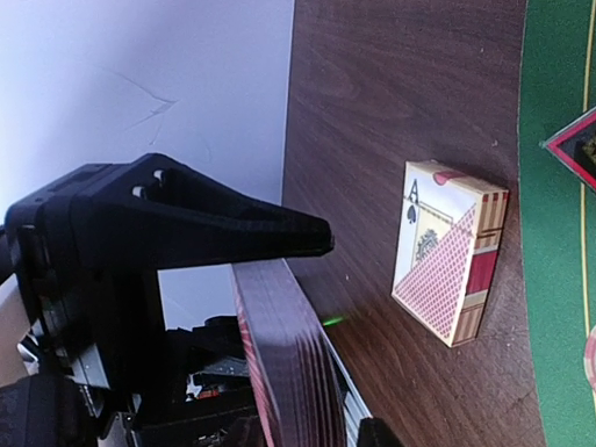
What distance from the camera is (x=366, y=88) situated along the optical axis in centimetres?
29.5

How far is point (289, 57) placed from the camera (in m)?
0.484

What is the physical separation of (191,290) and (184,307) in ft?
0.127

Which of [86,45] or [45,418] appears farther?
[86,45]

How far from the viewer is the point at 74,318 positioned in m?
0.107

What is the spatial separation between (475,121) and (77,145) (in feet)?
1.600

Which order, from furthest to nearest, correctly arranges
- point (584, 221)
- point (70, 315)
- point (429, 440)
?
point (429, 440) → point (584, 221) → point (70, 315)

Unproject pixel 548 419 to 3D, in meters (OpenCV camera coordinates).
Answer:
(0.125, 0.098, 0.152)

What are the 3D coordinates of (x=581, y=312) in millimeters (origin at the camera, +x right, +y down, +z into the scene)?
(122, 38, 137)

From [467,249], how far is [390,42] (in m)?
0.157

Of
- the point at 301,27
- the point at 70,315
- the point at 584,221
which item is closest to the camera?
the point at 70,315

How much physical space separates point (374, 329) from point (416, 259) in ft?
0.413

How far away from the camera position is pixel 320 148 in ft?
1.299

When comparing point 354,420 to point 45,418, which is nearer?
point 45,418

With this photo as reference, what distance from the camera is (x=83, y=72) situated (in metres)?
0.425

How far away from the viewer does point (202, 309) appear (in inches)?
26.89

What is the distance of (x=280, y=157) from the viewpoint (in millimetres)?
573

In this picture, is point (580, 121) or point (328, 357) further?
point (580, 121)

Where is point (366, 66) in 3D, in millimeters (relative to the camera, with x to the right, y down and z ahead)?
(53, -123, 289)

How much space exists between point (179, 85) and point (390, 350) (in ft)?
1.315

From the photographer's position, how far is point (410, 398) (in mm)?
279

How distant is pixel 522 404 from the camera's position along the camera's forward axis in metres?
0.172

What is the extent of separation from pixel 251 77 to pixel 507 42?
1.249 feet
